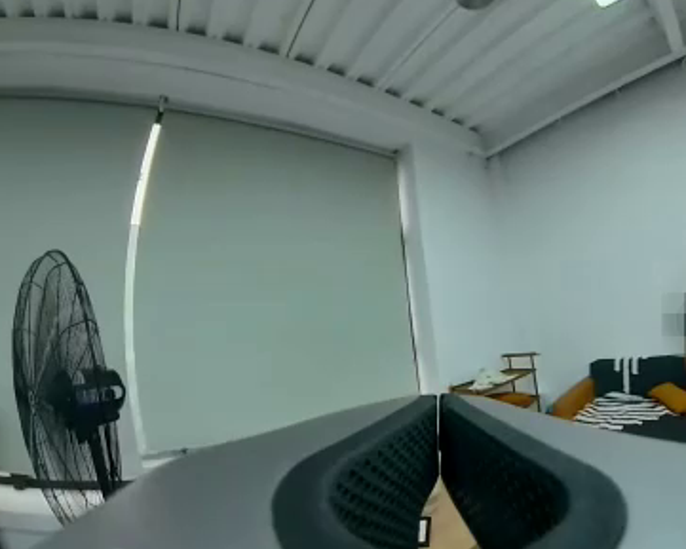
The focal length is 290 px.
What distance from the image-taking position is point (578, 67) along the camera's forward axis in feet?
5.014

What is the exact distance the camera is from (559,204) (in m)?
2.105

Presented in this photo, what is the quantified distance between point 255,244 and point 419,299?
127.6 cm

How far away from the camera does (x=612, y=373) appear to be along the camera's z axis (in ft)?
5.302

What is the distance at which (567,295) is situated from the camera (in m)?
2.063

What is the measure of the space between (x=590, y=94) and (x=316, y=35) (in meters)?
2.269

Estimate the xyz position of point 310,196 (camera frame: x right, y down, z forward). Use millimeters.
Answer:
(-253, -572, 2161)

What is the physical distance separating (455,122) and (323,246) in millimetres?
1872

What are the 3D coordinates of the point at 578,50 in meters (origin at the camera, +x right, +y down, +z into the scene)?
(1.718, -1.814, 1.364)

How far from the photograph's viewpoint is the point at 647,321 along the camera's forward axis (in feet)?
4.623

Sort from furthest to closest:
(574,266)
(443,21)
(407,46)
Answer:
(574,266)
(407,46)
(443,21)

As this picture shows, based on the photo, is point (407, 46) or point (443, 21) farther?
point (407, 46)

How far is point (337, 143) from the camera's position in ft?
7.643

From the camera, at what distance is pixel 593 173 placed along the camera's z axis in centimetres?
177.2

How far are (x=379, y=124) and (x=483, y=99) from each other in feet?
3.425

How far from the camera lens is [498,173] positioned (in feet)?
8.991

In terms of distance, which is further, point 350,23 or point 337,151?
point 337,151

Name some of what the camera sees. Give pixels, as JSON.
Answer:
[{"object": "table", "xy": [451, 542]}]
